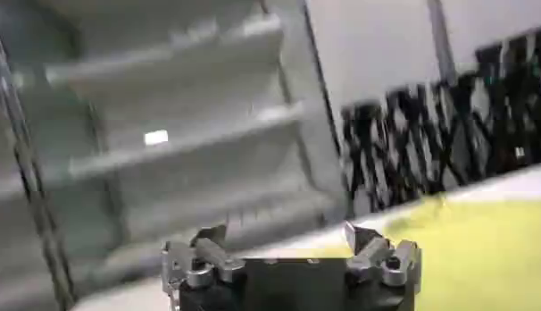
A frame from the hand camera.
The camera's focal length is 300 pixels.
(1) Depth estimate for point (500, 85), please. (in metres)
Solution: roughly 1.342 metres
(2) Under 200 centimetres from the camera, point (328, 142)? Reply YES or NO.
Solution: YES
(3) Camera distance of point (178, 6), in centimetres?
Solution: roughly 110.9 centimetres
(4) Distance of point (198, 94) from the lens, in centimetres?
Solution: roughly 120.4 centimetres
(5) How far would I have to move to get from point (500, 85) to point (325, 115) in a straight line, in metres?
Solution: roughly 0.926 metres
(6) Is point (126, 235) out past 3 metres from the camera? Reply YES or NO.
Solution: NO
